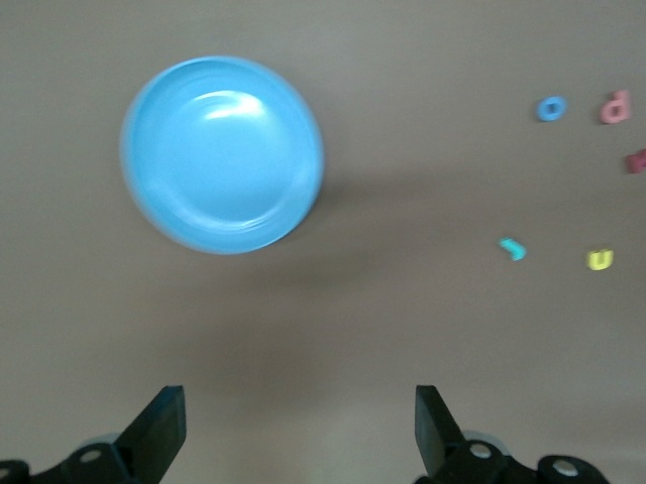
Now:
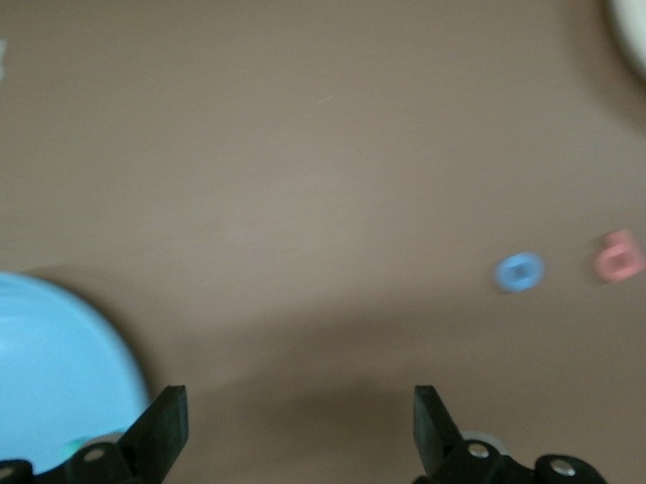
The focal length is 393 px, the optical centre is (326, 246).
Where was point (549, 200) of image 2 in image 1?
[586, 61]
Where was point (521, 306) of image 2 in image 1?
[545, 131]
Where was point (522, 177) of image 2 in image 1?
[574, 41]
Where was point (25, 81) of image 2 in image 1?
out of view
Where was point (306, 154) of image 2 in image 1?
[435, 2]
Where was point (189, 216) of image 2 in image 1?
[350, 37]
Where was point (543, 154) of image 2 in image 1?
[594, 25]
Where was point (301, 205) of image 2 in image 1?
[425, 40]
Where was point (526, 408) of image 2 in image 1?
[529, 194]
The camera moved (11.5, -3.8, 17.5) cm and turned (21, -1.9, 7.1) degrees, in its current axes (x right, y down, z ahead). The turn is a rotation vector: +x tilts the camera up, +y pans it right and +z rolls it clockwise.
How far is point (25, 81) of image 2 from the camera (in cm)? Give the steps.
Match in image 1: out of view, so can't triangulate
Depth ≈ 26.6 cm
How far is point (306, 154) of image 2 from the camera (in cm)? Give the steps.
Match in image 1: (435, 2)
Lens distortion: small
With the camera's turn undone = (435, 2) rotated by (-21, 1.9, -7.1) degrees = (414, 159)
Parallax in x = 414 - 306 = 108 px
Pixels from centre = 414 - 326 = 88 px
Depth = (focal length * move right - pixels from centre * move ahead) / parallax = (393 * 11.5 - 88 * 17.5) / 108 = (4519.5 - 1540) / 108 = 2979.5 / 108 = 27.6 cm
